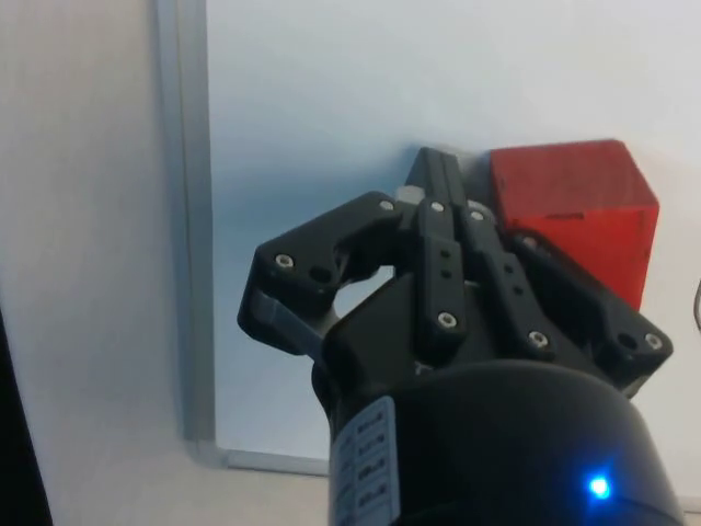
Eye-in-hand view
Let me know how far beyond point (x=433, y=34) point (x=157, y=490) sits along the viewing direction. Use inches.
7.5 inches
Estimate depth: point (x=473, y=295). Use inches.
6.7 inches
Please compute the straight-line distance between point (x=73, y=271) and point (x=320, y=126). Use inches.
5.7 inches
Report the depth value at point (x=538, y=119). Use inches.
10.1 inches
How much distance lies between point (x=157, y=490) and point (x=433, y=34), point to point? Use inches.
13.0 inches
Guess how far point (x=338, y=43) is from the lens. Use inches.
9.6 inches
